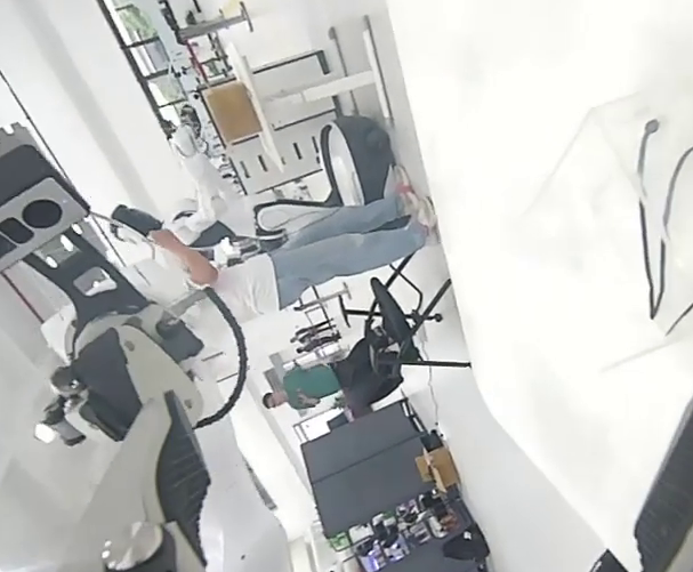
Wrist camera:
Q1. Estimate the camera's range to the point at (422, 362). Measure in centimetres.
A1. approx. 277.5 cm

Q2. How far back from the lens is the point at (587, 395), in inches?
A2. approx. 13.0 in

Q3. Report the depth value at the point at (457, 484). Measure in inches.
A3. approx. 189.8 in

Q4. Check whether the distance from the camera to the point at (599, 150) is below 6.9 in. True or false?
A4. false

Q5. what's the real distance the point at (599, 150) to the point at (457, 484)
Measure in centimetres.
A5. approx. 513.9 cm

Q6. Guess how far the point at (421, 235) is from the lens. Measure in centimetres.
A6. approx. 274.2 cm

